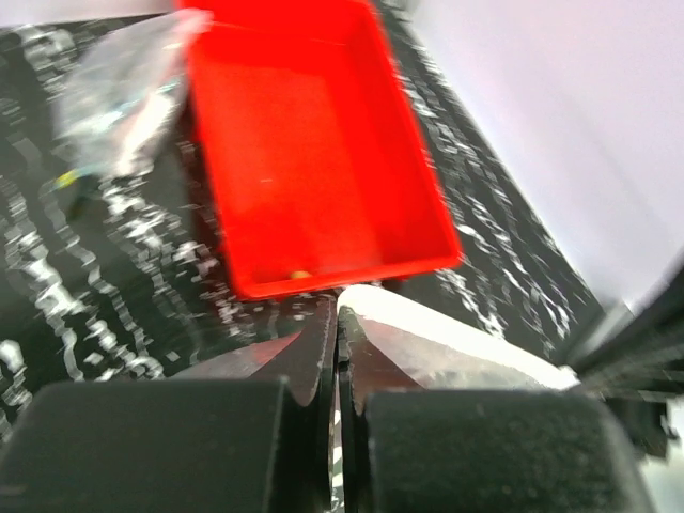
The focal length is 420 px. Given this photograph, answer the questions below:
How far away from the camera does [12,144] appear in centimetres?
42.0

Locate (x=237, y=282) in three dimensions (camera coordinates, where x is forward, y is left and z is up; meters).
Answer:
(0.392, 0.099, -0.021)

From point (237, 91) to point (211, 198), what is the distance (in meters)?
0.17

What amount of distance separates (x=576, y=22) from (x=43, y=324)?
813 mm

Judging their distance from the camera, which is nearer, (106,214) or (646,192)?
(106,214)

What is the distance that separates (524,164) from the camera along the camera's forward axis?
0.79 metres

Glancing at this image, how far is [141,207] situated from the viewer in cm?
45.5

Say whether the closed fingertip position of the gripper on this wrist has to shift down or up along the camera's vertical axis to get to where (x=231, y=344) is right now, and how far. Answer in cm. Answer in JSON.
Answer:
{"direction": "down", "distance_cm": 7.1}

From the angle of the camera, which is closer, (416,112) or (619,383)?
(619,383)

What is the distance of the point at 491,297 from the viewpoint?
0.64 metres

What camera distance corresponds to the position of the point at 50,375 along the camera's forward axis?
0.37 m

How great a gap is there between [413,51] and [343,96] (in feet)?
0.74

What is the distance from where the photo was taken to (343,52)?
2.211ft

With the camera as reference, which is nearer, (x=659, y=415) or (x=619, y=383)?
(x=619, y=383)

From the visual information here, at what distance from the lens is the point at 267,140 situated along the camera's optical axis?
55.4 centimetres

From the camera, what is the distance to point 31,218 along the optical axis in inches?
15.93

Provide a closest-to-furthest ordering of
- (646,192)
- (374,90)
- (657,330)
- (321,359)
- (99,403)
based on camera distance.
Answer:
1. (99,403)
2. (321,359)
3. (657,330)
4. (374,90)
5. (646,192)

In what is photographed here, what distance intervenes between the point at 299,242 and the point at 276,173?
0.10 meters

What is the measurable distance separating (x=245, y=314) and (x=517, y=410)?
450 millimetres

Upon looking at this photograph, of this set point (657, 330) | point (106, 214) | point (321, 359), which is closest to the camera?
point (321, 359)

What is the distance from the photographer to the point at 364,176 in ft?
1.99

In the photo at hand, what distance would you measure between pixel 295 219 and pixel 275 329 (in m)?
0.14

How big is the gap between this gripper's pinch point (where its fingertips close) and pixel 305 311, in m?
0.35

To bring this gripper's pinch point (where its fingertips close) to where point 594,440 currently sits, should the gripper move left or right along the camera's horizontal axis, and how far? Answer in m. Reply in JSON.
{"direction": "right", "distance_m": 0.022}

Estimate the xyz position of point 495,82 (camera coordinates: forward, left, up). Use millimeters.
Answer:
(768, -282, 330)

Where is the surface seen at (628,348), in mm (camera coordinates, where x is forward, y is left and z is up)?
(261, -181, -56)

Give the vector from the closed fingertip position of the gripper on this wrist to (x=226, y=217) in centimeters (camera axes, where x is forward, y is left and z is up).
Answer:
(26.3, 11.5, 6.2)
